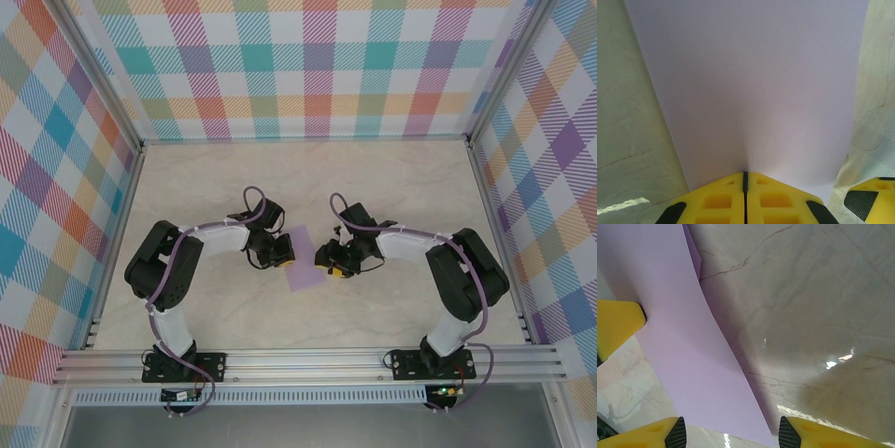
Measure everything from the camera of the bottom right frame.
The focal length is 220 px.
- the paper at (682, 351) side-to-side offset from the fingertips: Left 3 cm
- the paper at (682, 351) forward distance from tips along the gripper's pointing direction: 5 cm
